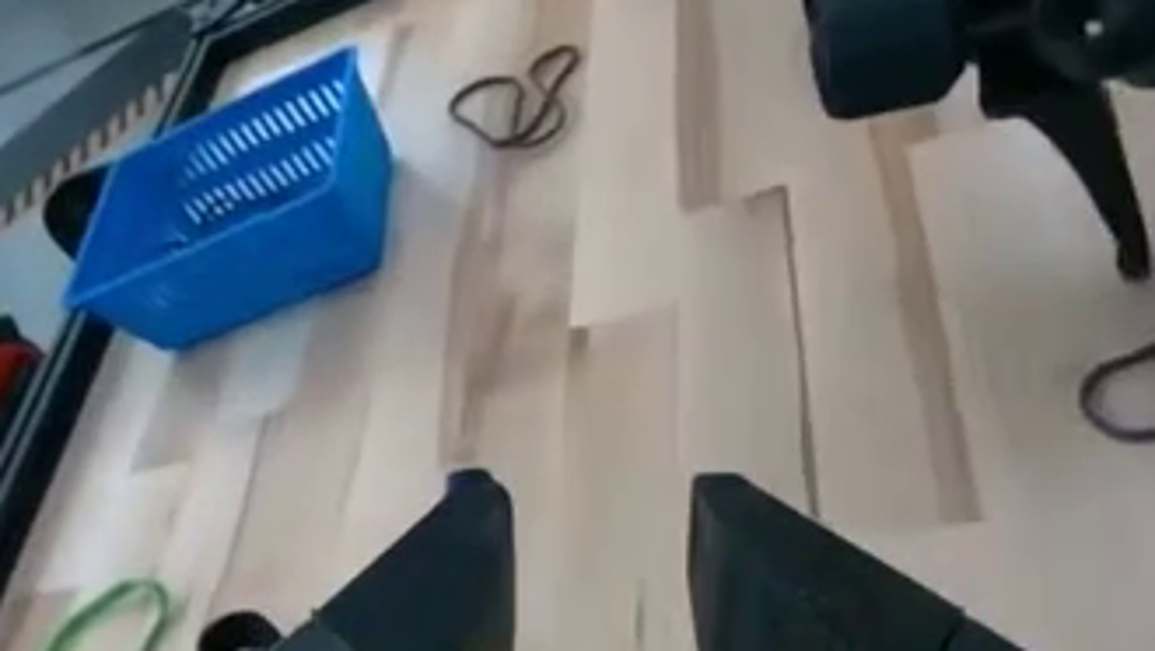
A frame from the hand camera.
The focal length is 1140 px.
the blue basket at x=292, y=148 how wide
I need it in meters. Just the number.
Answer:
0.160
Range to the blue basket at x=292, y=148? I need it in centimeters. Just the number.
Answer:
58.0
